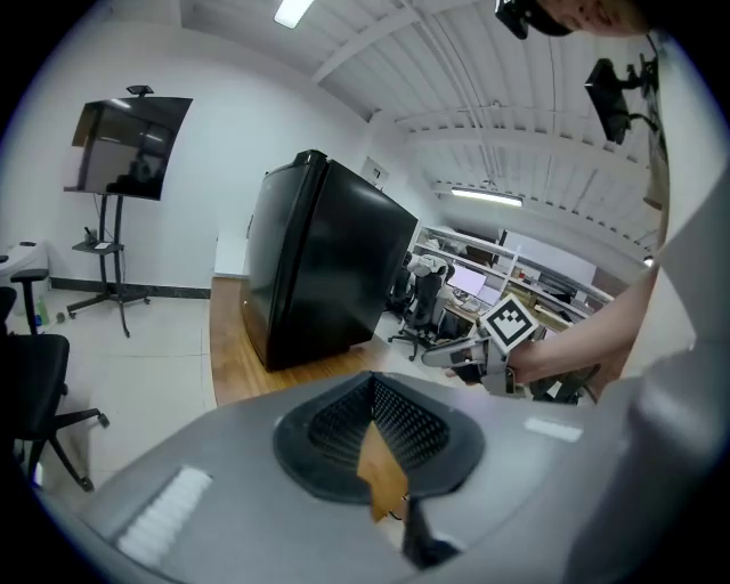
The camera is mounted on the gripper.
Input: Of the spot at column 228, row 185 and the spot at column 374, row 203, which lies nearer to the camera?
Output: The spot at column 374, row 203, I think.
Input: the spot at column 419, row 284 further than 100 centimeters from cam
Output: yep
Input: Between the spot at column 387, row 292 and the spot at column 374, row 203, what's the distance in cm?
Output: 29.2 centimeters or so.
